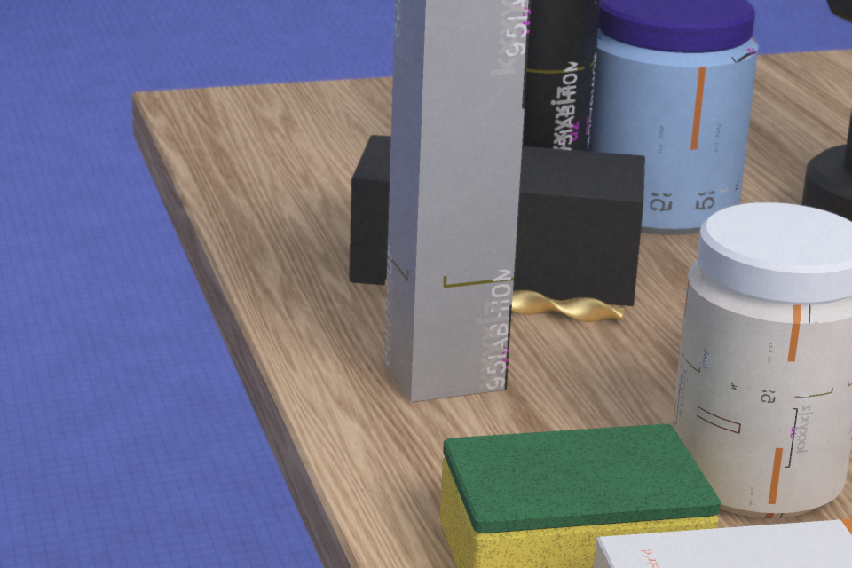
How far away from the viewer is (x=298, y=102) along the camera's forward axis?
3.523ft

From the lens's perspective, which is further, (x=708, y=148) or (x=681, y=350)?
(x=708, y=148)

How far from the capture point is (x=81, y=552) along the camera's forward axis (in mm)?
1860

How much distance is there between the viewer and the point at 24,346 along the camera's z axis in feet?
7.470

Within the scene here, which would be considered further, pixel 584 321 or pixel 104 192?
pixel 104 192

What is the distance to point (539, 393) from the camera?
0.751 metres

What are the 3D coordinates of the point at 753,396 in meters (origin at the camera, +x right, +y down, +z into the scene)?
(0.117, 0.040, 0.642)

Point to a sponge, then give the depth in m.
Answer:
[567,493], 0.611 m

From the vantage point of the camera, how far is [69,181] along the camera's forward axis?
2790 mm

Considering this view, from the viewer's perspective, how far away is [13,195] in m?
2.729

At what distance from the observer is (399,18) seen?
69.9cm

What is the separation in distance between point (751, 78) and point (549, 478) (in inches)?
13.50

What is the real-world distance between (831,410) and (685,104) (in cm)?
26.4

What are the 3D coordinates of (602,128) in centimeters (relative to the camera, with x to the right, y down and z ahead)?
(8.8, -7.8, 89.9)

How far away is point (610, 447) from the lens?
25.21 inches

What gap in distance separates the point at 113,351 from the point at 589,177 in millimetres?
1521

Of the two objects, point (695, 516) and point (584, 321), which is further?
point (584, 321)

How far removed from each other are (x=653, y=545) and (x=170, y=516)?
140.4 centimetres
